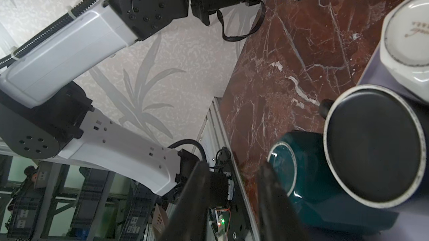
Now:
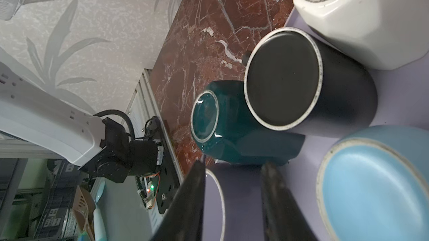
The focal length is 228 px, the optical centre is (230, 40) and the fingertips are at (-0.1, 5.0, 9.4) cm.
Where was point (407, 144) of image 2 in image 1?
out of view
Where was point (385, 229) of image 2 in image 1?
out of view
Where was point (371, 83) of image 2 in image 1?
out of view
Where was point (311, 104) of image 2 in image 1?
[413, 185]
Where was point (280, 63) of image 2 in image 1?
[367, 126]
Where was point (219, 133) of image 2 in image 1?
[298, 193]
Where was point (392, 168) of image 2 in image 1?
out of view
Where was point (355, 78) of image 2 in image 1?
out of view
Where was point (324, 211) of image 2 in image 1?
out of view
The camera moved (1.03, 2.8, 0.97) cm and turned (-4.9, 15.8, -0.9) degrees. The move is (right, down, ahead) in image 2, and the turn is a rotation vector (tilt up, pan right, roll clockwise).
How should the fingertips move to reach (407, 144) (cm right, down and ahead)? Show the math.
Same point in image 1: out of view, so can't triangulate
Depth ~ 11.5 cm
Right of the camera ~ 9.0 cm
Down from the camera ~ 4.9 cm
From the fingertips = (right, down, depth) - fingertips = (9.0, 4.9, 11.5) - (-0.1, 5.0, 9.4) = (9.1, -0.1, 2.1) cm
Between the fingers? no
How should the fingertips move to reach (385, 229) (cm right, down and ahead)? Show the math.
Same point in image 1: out of view, so can't triangulate
Depth ~ 10.3 cm
Right of the camera ~ 7.1 cm
Down from the camera ~ 8.0 cm
From the fingertips = (right, down, depth) - fingertips = (7.1, 8.0, 10.3) - (-0.1, 5.0, 9.4) = (7.2, 3.0, 0.9) cm
Between the fingers? no
